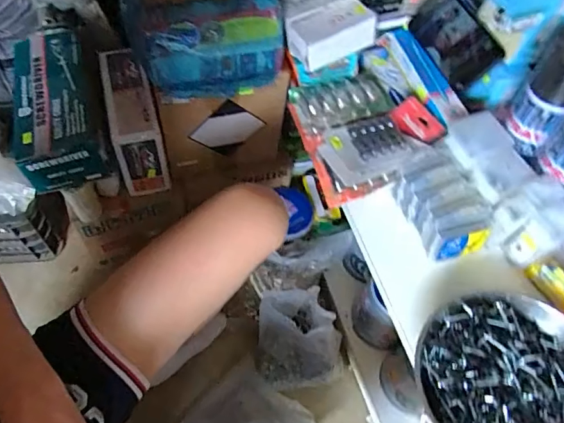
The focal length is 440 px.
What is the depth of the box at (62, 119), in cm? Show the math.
Endpoints: (41, 30), (67, 188)
Physical size ≈ 26.2 cm
Apparent size = √((67 - 41)² + (188 - 30)²) = 160 px
Distance = focal length × physical size / apparent size = 440 × 26.2 / 160 = 72.0 cm
